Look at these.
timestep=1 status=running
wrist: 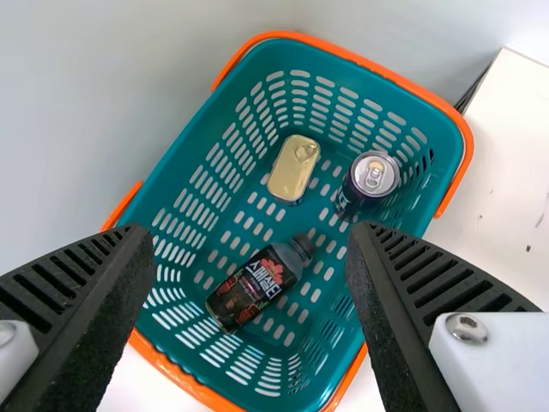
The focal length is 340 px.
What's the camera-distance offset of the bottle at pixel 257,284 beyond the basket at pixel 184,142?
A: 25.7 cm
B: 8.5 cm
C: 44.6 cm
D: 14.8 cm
B
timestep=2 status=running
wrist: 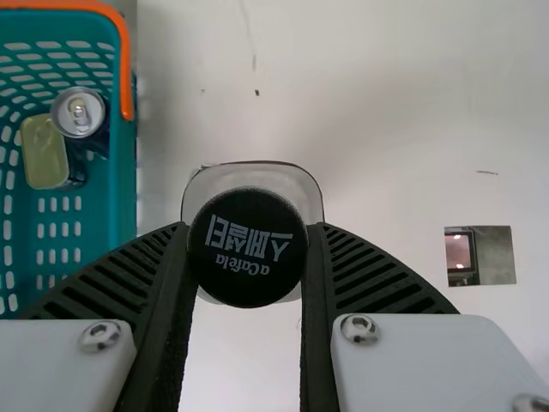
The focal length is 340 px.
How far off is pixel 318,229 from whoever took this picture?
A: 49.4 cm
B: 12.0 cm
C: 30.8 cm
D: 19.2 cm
B
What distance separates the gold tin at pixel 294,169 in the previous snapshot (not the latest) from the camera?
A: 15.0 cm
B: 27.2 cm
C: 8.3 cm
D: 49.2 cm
D
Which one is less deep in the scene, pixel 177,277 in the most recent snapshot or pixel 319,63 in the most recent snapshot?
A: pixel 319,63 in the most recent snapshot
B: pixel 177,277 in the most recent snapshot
B
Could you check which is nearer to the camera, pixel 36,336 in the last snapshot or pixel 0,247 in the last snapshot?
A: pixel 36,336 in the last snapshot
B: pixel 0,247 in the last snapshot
A
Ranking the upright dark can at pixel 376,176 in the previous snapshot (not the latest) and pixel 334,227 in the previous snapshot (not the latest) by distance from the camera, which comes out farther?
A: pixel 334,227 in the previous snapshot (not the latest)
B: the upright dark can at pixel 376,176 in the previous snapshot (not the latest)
A
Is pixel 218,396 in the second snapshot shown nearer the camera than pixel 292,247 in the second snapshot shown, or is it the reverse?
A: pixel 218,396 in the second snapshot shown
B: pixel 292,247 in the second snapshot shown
B
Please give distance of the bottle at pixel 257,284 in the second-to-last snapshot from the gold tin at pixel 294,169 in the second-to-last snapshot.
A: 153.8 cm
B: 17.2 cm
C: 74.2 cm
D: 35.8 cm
B
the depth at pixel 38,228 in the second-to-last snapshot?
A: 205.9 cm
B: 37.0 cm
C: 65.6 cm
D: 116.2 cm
B
